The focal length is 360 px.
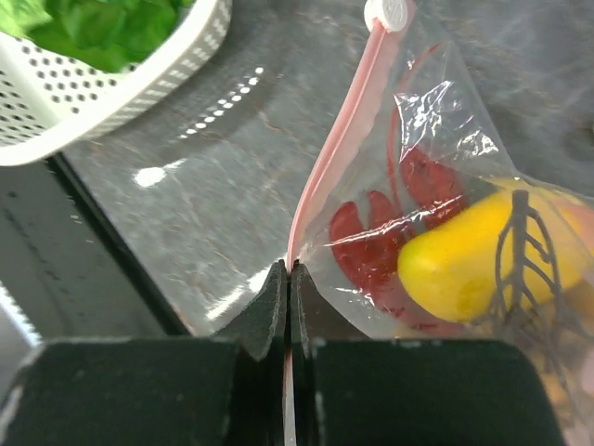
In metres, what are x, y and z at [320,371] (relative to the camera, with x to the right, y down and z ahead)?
(0.002, 0.014, 0.034)

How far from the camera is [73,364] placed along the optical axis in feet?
0.109

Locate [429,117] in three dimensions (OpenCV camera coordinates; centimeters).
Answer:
(10.0, -8.0, 27.0)

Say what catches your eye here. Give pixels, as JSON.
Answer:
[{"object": "yellow fruit", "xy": [483, 251]}, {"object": "white slider", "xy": [388, 11]}, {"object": "red lobster", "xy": [385, 240]}, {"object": "pink zipper strip", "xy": [340, 149]}]

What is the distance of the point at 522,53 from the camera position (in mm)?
261

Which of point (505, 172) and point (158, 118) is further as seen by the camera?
point (158, 118)

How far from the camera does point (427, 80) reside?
269 millimetres

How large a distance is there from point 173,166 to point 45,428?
29.9cm

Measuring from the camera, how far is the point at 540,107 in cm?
26.4

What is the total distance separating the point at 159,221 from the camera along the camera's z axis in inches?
12.52

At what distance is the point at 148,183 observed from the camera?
31.5cm

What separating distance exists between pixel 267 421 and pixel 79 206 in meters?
0.336

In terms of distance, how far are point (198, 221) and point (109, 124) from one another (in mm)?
101

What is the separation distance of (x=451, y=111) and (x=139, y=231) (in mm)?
276

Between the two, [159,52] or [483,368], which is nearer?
[483,368]

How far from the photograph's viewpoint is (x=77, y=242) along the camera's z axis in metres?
0.331

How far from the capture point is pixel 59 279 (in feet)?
1.105
